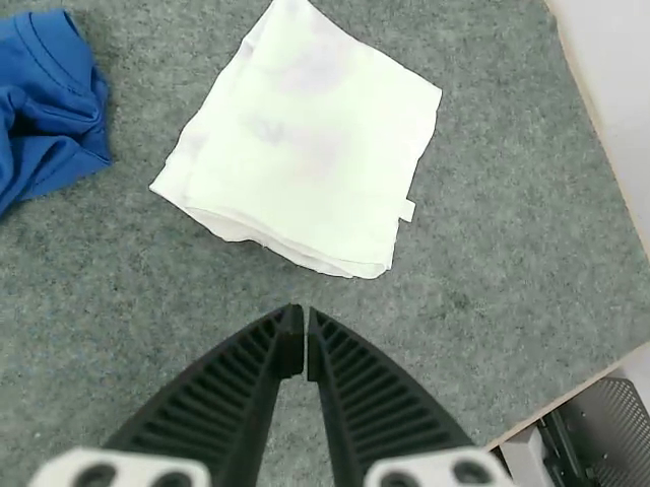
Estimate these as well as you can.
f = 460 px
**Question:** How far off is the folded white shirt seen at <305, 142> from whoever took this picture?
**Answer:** Maybe 11.8 inches.

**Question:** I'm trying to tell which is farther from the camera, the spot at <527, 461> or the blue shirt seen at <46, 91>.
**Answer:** The more distant is the spot at <527, 461>.

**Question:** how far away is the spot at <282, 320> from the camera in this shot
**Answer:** Approximately 5.1 inches.

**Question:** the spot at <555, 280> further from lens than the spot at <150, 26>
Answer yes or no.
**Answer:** yes

